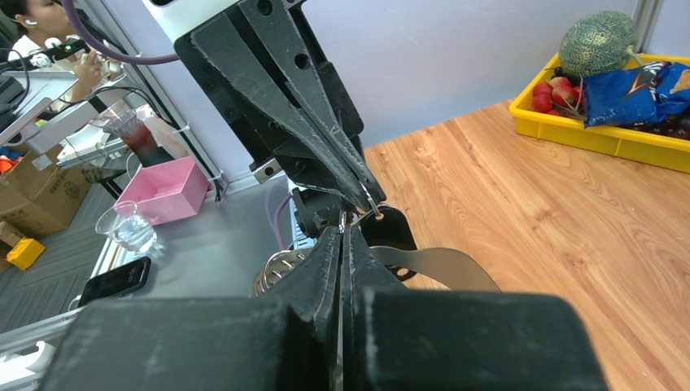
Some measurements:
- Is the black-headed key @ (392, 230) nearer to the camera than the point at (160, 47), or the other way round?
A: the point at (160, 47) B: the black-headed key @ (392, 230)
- B
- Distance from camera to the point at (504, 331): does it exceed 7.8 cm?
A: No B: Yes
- A
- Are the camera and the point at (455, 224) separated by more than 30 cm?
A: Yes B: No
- A
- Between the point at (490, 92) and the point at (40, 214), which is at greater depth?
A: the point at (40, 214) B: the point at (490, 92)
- A
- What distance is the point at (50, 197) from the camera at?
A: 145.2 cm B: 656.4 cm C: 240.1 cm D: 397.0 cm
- C
